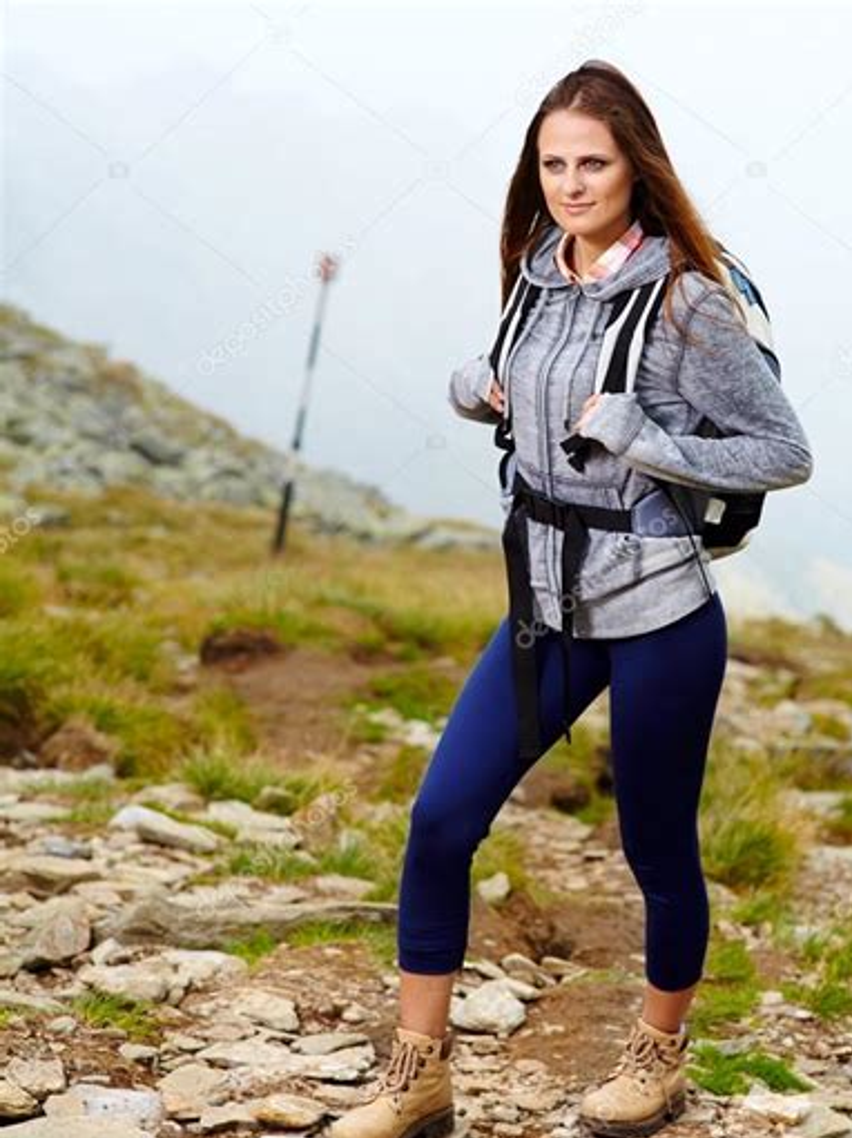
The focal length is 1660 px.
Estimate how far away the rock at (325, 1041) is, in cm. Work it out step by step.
Edges: (291, 1048), (367, 1038)
Actual span: about 22.1 cm
Span in the image = sqrt((367 - 291)^2 + (1048 - 1038)^2) = 77 px
Distance from the camera = focal length * actual span / span in the image = 1660 * 22.1 / 77 = 476.4 cm
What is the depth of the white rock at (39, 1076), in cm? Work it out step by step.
Edges: (4, 1077), (66, 1077)
Actual span: about 15.8 cm
Span in the image = 66 - 4 = 62 px
Distance from the camera = focal length * actual span / span in the image = 1660 * 15.8 / 62 = 423.0 cm
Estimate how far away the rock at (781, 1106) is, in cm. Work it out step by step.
Edges: (740, 1102), (812, 1110)
Actual span: about 19.7 cm
Span in the image = sqrt((812 - 740)^2 + (1110 - 1102)^2) = 72 px
Distance from the camera = focal length * actual span / span in the image = 1660 * 19.7 / 72 = 454.2 cm
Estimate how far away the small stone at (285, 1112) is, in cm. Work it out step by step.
Edges: (252, 1109), (327, 1114)
Actual span: about 19.1 cm
Span in the image = sqrt((327 - 252)^2 + (1114 - 1109)^2) = 75 px
Distance from the camera = focal length * actual span / span in the image = 1660 * 19.1 / 75 = 422.7 cm
